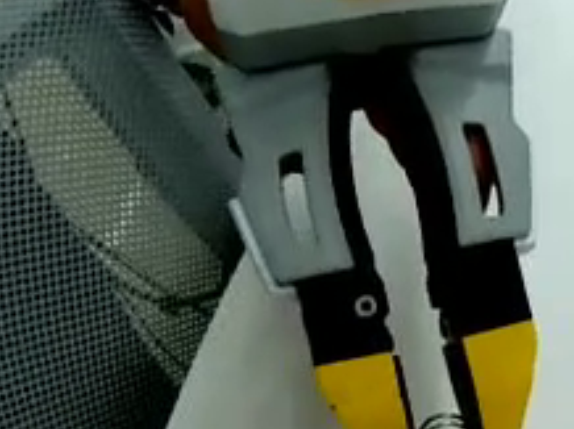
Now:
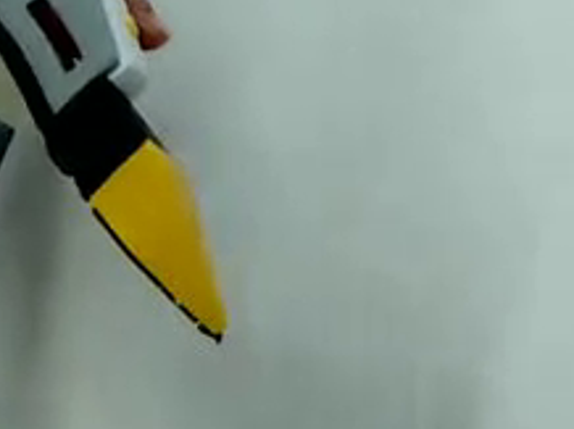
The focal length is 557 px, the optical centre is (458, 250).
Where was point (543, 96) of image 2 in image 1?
out of view
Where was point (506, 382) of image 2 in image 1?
out of view
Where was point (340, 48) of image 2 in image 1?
out of view
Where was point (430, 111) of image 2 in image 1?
out of view
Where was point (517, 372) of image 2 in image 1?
out of view
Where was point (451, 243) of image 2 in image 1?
out of view
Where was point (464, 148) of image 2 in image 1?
out of view
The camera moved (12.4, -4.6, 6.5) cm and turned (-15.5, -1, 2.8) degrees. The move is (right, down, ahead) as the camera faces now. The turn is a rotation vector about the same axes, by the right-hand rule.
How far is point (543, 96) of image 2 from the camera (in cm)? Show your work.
Match in image 1: out of view, so can't triangulate
Depth by eye ≈ 22.4 cm
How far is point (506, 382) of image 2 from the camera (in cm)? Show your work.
Match in image 1: out of view, so can't triangulate
Depth by eye ≈ 18.7 cm
